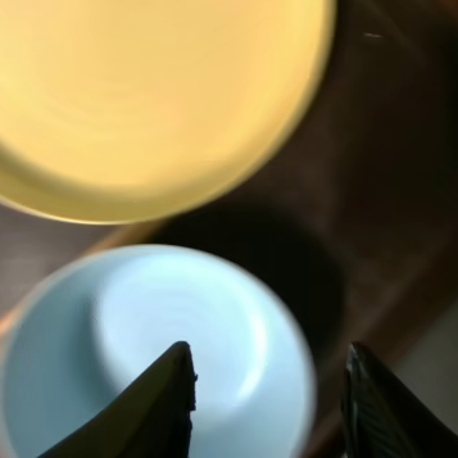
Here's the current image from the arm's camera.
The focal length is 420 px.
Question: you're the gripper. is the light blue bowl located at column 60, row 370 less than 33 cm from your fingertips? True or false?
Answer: true

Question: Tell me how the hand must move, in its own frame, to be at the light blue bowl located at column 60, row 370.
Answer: 9.6 cm to the left, 7.1 cm down, 7.6 cm forward

